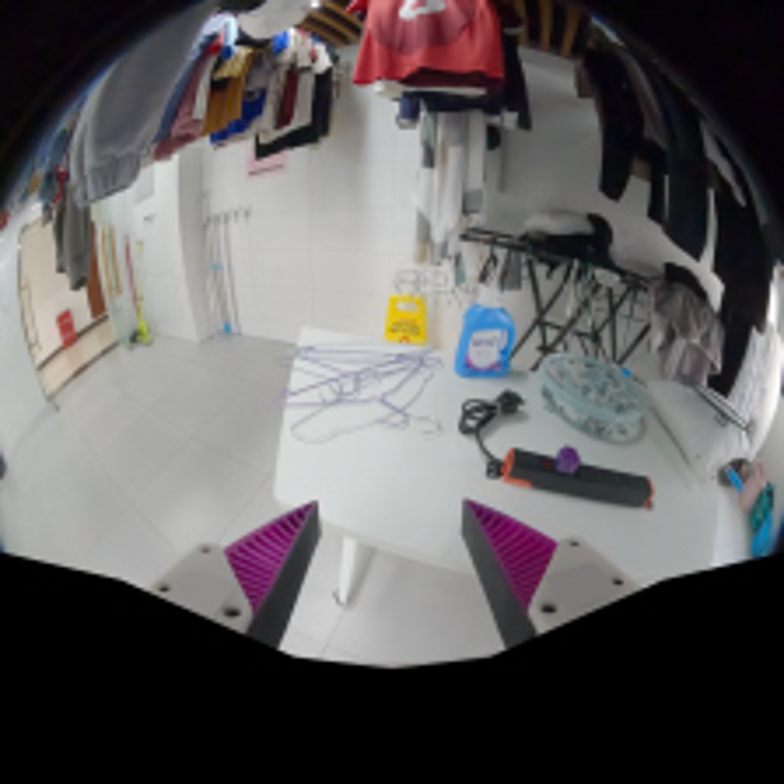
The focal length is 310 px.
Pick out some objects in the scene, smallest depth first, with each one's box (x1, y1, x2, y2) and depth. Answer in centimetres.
- purple ball: [556, 448, 581, 476]; 43.2 cm
- black power strip: [458, 392, 654, 508]; 46.9 cm
- blue detergent bottle: [455, 287, 514, 378]; 70.4 cm
- gray cloth: [500, 252, 522, 290]; 130.9 cm
- clear plastic drying hanger: [396, 266, 458, 304]; 133.3 cm
- black folding drying rack: [462, 228, 651, 371]; 155.8 cm

